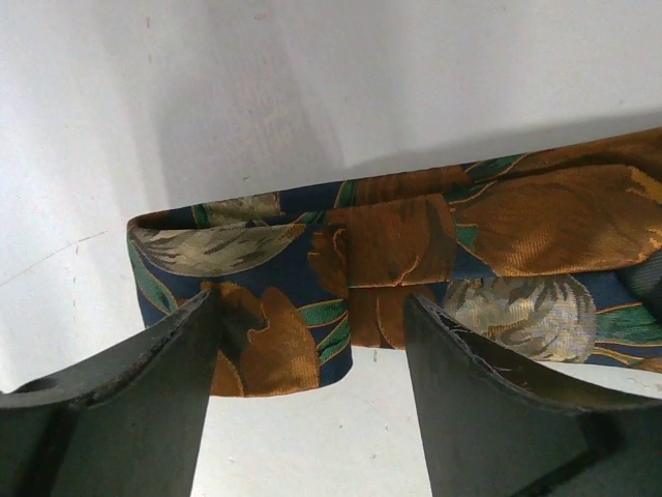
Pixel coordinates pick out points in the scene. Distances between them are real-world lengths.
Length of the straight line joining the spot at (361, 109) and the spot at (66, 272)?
197 mm.
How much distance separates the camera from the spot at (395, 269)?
168 mm.
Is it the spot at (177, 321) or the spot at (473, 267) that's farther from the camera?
The spot at (473, 267).
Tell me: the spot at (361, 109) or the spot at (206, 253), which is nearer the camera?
The spot at (206, 253).
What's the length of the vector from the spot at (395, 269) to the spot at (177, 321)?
86 mm.
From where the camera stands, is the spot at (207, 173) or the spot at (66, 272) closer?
The spot at (207, 173).
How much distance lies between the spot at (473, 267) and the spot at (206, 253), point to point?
91 mm.
